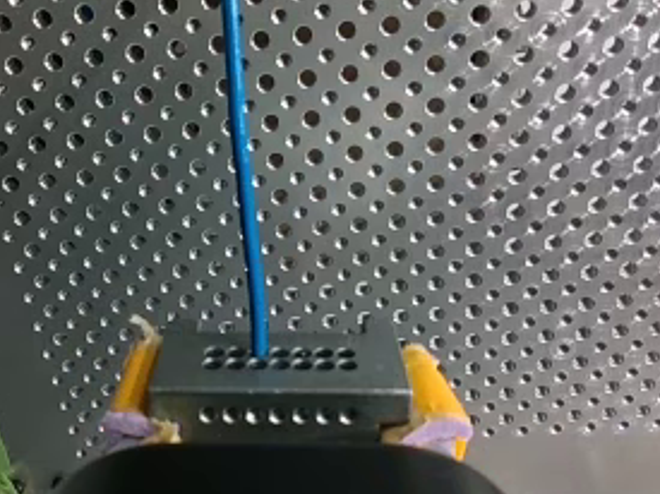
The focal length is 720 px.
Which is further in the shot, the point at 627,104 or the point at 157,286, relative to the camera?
the point at 157,286

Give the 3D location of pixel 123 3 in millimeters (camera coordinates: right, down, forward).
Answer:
(-95, -112, 330)

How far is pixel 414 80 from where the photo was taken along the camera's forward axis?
0.35 metres

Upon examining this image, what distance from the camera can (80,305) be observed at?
0.41m

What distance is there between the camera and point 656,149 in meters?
0.37

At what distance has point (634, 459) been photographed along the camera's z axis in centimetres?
46.6

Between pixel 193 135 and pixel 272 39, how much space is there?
0.207 ft

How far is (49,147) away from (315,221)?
14.2 cm

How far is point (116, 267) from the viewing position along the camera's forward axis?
394 mm

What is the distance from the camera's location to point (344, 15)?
33.4 centimetres

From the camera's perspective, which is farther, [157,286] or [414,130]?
[157,286]

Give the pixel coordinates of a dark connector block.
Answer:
(279, 375)

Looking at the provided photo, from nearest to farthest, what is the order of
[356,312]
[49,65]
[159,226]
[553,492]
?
[49,65] < [159,226] < [356,312] < [553,492]

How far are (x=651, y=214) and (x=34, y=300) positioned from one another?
13.33 inches

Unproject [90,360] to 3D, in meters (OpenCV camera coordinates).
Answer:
(-0.144, 0.069, 0.424)

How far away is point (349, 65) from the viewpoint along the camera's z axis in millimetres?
348

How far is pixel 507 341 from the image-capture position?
0.42 metres

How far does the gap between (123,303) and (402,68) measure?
20.2 centimetres

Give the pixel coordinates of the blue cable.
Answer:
(243, 169)
